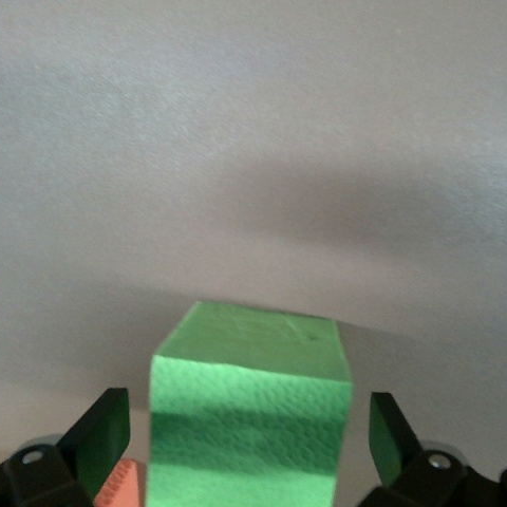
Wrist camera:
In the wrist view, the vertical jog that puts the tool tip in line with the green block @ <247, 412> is 0.018 m up.
